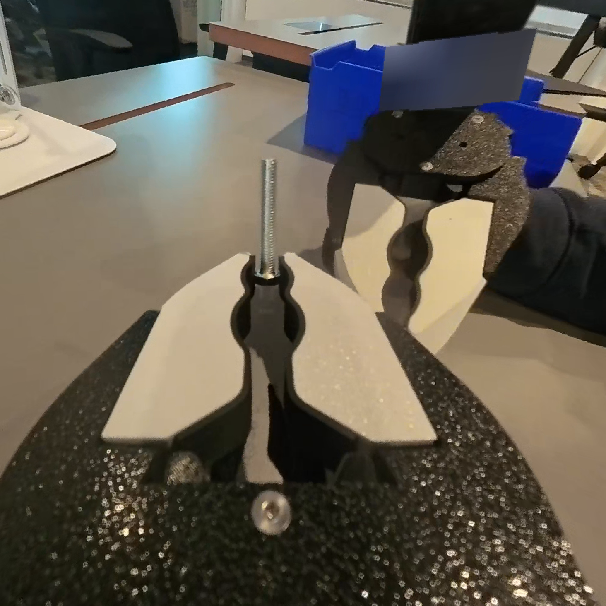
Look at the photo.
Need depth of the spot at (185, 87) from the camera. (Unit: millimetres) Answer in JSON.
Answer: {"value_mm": 531}
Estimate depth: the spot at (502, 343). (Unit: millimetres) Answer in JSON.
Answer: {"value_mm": 253}
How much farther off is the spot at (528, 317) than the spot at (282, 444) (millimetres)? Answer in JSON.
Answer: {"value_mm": 110}
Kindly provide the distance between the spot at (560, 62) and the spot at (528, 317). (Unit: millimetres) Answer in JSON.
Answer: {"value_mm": 2786}
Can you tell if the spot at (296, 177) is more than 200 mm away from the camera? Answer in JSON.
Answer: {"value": true}
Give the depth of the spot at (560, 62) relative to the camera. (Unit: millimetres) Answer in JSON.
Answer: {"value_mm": 2156}
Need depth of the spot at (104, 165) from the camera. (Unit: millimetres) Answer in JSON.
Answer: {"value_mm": 311}
